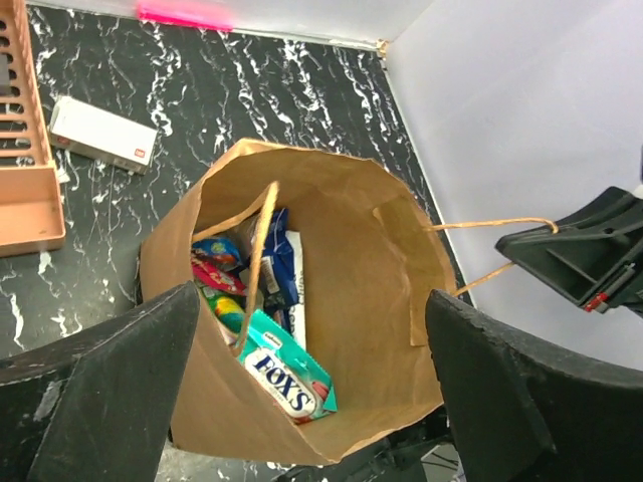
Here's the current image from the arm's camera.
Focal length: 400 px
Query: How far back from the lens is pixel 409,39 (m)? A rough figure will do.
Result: 0.91 m.
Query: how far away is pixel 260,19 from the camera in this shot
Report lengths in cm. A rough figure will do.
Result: 72 cm.
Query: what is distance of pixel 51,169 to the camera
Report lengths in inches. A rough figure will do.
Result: 16 in.
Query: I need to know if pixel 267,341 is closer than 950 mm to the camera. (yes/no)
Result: Yes.
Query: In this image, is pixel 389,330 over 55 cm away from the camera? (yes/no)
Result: No.
